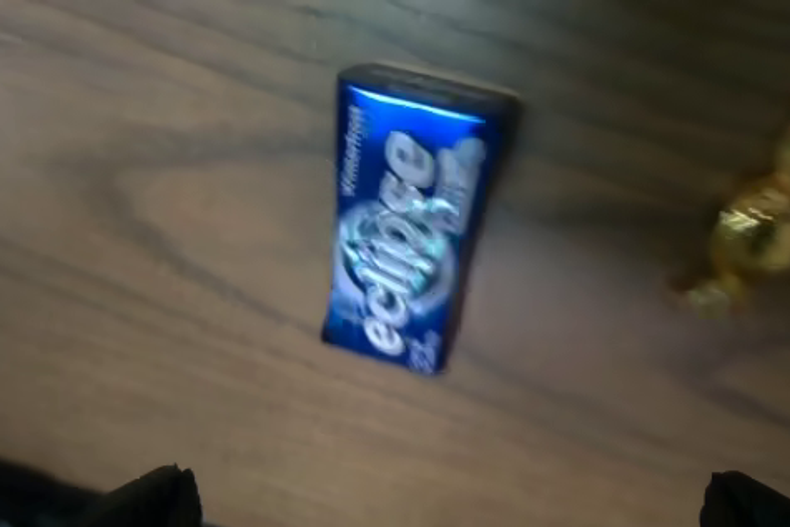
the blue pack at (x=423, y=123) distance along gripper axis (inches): 2.0
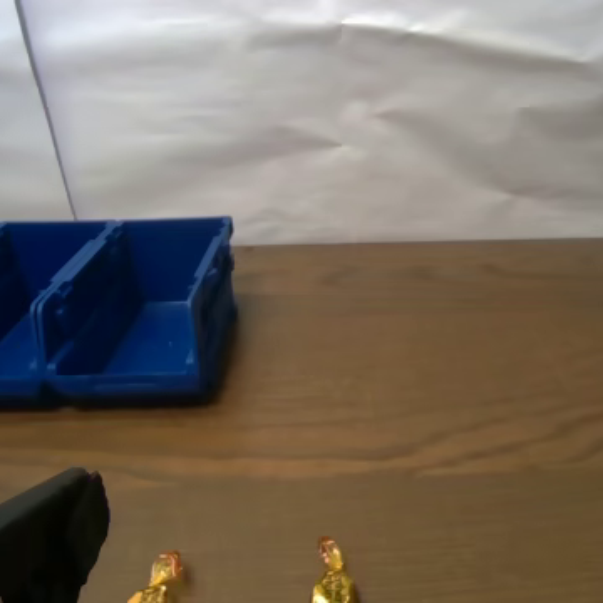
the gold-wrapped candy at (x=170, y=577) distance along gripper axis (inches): 3.7
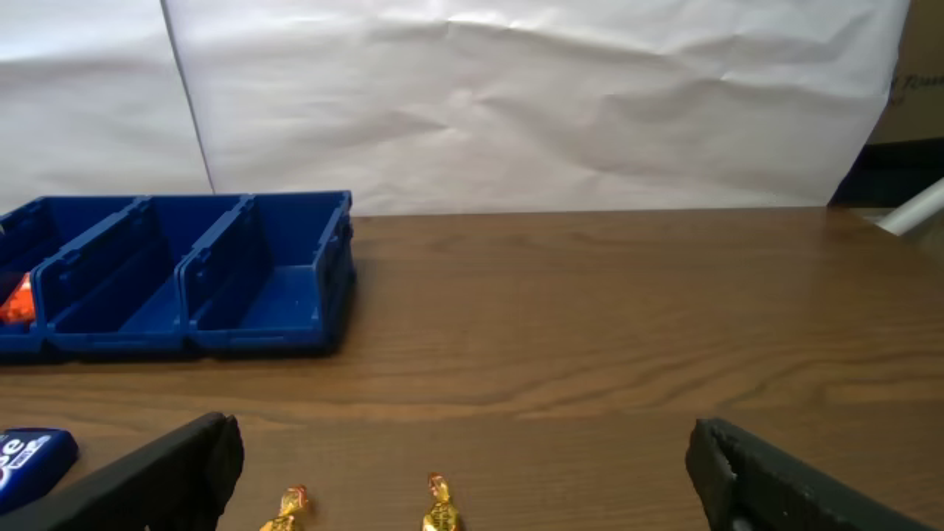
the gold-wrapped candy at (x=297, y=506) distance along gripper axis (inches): 3.7
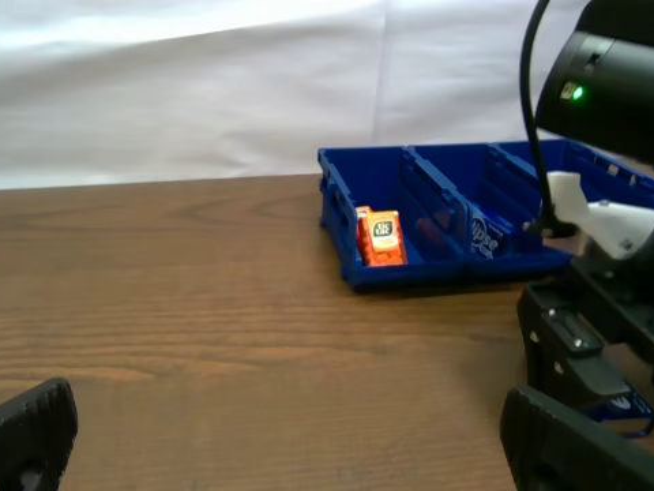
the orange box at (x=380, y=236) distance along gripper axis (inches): 11.7
